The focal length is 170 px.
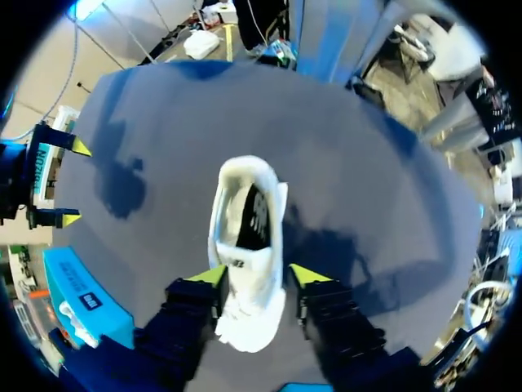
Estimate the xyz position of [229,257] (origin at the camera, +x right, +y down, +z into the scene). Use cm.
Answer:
(-2.9, 5.6, 15.8)

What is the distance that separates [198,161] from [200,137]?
4.6 centimetres

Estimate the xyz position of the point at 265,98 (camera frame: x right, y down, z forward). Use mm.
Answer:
(10, -185, 277)

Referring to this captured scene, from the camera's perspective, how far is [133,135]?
0.969ft

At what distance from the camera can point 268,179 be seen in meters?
0.16

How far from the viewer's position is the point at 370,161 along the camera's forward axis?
0.26 m

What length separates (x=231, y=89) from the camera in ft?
0.93

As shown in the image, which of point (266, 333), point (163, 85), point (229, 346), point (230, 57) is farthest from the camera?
point (230, 57)

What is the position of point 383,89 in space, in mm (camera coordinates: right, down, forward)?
(1121, -997, 1026)

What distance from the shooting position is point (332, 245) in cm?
25.2

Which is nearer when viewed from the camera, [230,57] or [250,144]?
[250,144]

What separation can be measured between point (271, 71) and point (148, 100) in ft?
0.96

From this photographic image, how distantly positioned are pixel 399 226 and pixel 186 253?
39.3 centimetres

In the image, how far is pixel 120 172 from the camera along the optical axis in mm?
291

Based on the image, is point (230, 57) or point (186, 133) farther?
point (230, 57)

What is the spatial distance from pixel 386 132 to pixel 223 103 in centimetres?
32.5

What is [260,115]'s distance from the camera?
275mm

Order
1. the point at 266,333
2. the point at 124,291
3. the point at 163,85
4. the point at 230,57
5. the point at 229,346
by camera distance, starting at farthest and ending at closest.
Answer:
the point at 230,57
the point at 163,85
the point at 124,291
the point at 229,346
the point at 266,333

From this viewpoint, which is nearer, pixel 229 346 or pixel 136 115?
pixel 229 346

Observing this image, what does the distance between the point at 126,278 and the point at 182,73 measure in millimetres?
491

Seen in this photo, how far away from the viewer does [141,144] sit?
0.29 metres

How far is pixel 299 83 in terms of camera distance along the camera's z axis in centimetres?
27.4

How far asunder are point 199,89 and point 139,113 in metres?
0.16
